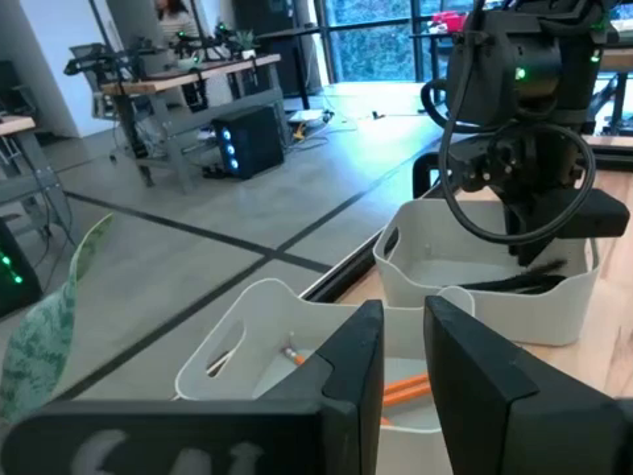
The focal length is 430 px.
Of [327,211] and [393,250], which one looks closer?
[393,250]

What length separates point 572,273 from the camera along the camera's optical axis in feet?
1.284

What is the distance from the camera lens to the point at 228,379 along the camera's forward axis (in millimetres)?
364

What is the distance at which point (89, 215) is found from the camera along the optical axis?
3.469 m

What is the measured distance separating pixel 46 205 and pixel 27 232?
478 mm

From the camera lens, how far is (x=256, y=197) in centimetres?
325.5

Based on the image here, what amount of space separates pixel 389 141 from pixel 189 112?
69.98 inches

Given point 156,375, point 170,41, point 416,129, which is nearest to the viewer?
point 156,375

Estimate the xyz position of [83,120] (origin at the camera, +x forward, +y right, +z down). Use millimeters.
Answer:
(5250, -2680, -1354)

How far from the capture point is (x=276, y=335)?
15.80 inches

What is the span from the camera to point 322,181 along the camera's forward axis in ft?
11.032

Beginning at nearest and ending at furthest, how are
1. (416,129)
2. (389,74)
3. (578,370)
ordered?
(578,370), (416,129), (389,74)

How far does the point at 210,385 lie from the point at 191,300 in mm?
1881

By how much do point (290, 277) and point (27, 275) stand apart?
134.6 cm

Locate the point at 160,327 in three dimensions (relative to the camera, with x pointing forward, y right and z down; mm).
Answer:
(1974, -687, 403)

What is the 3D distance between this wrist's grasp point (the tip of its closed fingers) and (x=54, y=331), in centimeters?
16.8

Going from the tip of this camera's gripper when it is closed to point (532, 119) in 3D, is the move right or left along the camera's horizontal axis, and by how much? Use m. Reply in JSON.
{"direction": "right", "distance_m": 0.144}

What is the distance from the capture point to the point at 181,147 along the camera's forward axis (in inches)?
139.87

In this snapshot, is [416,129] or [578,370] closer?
[578,370]

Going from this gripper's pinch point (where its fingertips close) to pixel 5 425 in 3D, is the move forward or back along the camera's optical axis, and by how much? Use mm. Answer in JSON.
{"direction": "forward", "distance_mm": 60}

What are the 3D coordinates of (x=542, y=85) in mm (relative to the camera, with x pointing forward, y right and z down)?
(287, 160, -108)

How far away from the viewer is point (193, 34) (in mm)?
3683

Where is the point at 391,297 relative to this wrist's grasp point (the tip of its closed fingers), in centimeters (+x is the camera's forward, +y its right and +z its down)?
(28.9, 4.9, 3.6)

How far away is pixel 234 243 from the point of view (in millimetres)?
2627

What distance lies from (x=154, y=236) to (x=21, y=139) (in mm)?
870

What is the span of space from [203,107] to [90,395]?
8.697 ft

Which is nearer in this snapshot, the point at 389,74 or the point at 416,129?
the point at 416,129
